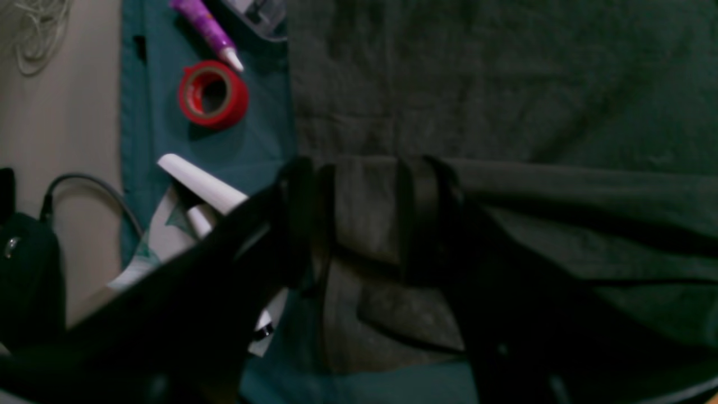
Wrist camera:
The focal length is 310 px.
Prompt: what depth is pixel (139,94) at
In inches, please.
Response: 9.6 inches.

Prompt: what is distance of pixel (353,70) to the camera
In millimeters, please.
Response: 214 millimeters.

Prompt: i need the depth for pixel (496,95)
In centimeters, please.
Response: 19.9 centimeters.

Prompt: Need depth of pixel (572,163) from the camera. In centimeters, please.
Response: 19.0 centimeters.

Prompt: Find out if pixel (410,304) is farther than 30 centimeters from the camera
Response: No.

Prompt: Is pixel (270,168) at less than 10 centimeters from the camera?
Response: No.

